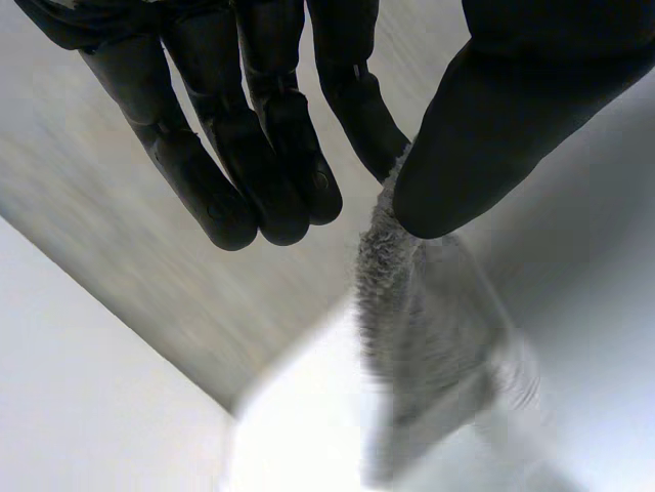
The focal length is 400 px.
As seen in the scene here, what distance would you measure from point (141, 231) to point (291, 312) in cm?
25.3

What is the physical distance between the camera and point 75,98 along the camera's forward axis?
20.45 inches

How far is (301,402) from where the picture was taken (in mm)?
521

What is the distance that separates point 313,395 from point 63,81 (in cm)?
51.5

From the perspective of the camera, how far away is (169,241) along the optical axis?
0.588 meters

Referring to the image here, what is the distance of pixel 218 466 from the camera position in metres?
0.537

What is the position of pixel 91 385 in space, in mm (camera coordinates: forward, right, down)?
(482, -287, 165)

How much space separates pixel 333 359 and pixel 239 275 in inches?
7.53

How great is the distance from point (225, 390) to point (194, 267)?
210mm

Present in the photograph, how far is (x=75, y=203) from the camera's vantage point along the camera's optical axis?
557 mm

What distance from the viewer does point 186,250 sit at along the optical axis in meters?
0.594

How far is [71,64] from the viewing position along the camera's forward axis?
0.507 meters

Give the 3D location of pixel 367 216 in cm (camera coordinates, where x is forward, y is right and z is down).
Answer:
(62.5, 6.1, -5.1)

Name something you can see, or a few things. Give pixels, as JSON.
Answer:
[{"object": "towel", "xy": [384, 257]}]

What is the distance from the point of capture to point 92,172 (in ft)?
1.800
